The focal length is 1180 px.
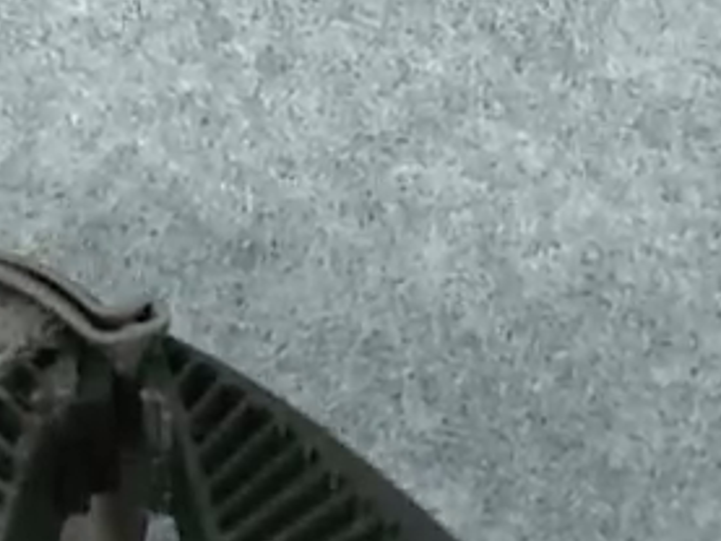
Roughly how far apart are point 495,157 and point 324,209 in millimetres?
29

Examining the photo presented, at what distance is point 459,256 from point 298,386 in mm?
33

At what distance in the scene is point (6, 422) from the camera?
119 millimetres

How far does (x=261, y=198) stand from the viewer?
0.629 feet

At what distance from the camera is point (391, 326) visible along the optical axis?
189 millimetres

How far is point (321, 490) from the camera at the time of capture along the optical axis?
0.361 feet

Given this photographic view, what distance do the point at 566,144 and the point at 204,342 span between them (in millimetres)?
66

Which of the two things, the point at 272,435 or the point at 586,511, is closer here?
the point at 272,435

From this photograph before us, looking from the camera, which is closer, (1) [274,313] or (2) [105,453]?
(2) [105,453]

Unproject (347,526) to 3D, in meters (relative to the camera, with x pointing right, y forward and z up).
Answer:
(-0.001, 0.106, -0.022)

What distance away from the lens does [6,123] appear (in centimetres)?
19.1

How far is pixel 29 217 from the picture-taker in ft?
0.619

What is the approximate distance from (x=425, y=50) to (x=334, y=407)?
61 mm

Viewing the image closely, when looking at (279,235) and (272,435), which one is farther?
(279,235)

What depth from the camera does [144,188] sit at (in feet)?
0.626

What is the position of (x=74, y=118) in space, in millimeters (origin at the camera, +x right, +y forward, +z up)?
(-47, 192, 25)

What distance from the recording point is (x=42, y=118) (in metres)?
0.192

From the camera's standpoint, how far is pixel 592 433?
0.187 metres

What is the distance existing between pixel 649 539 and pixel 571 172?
5.7cm

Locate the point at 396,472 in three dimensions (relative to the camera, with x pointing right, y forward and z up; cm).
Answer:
(0.5, 18.4, -3.1)
